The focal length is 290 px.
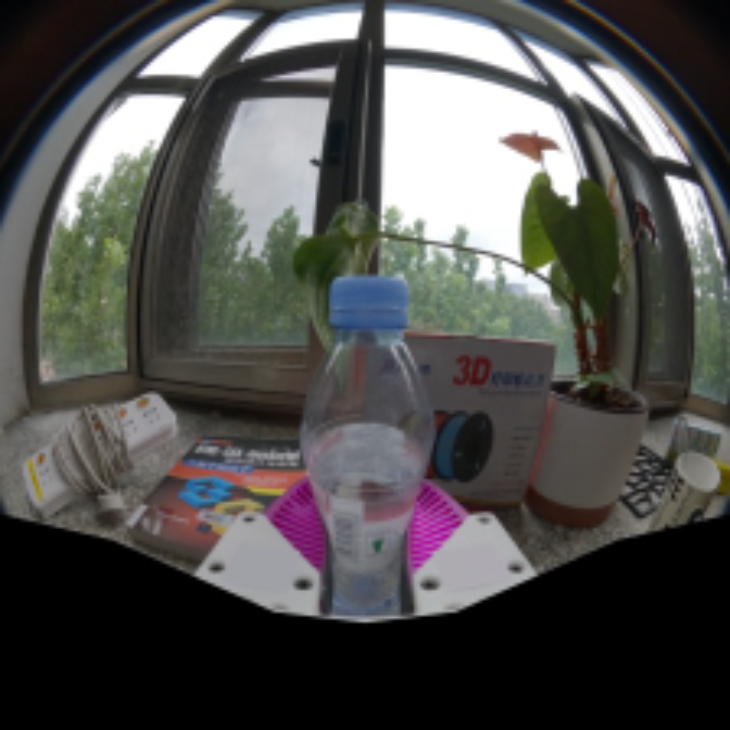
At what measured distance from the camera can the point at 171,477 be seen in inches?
11.13

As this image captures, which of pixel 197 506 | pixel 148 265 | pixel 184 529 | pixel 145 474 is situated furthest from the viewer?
pixel 148 265

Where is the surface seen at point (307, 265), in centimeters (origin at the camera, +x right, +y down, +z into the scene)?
(-4.6, -7.9, 21.8)

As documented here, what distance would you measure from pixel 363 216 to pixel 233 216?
1.578ft

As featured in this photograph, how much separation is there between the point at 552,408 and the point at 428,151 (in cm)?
63.6

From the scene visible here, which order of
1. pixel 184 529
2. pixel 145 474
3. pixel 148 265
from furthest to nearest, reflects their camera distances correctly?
pixel 148 265 > pixel 145 474 > pixel 184 529

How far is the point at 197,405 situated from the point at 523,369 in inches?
27.64

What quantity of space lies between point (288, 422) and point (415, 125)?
2.613ft

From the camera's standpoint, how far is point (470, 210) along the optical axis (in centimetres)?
56.1

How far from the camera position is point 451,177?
1.804 ft

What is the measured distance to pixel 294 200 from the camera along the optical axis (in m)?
0.542

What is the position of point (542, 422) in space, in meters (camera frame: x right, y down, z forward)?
(0.197, 0.065, 0.269)

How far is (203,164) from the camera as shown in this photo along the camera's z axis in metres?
0.535

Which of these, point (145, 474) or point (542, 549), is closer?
point (542, 549)

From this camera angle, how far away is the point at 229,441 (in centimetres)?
41.7

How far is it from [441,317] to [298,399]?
0.352 metres

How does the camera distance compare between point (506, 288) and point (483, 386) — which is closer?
point (483, 386)

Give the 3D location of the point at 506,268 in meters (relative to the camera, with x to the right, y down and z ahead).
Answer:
(0.328, -0.221, 0.579)

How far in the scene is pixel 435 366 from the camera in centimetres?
27.2

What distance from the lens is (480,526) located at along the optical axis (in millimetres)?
89

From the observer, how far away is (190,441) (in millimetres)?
439

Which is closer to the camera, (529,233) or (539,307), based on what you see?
(529,233)

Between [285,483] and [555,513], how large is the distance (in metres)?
0.332
